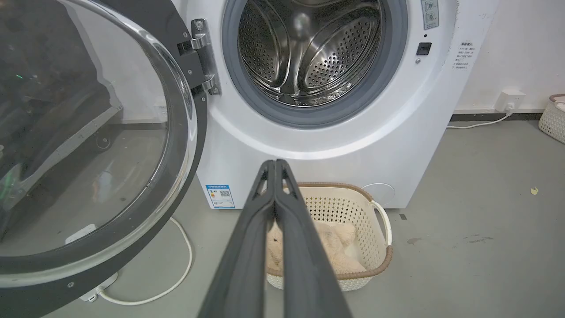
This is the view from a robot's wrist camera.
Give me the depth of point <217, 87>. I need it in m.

Roughly 0.448 m.

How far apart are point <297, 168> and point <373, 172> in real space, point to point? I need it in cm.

Roughly 19.8 cm.

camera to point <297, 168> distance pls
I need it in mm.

Roughly 557 mm.

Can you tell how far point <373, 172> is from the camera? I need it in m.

Roughly 0.557 m.

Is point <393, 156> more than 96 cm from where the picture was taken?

No.

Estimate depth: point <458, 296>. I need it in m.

Roughly 0.485 m.

